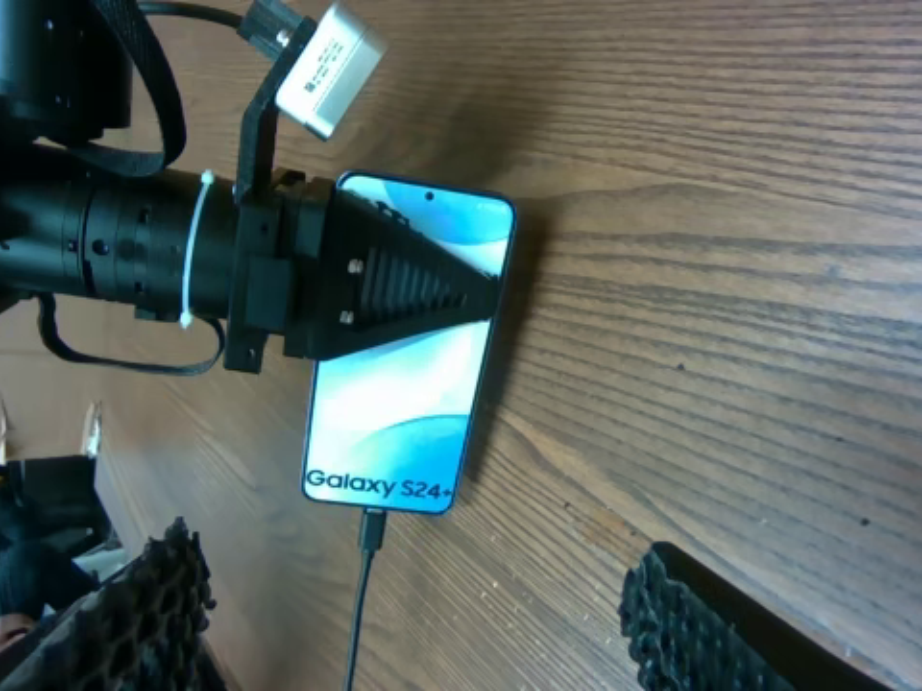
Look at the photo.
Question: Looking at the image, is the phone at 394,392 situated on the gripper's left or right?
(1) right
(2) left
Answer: (2)

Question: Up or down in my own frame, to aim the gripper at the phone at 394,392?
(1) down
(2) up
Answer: (1)

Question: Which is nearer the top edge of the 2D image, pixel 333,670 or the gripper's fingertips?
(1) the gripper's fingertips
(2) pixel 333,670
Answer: (1)

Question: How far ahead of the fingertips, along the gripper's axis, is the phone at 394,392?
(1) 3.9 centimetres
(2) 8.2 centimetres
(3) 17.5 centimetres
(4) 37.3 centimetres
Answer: (3)

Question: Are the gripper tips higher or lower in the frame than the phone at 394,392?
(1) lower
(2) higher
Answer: (1)

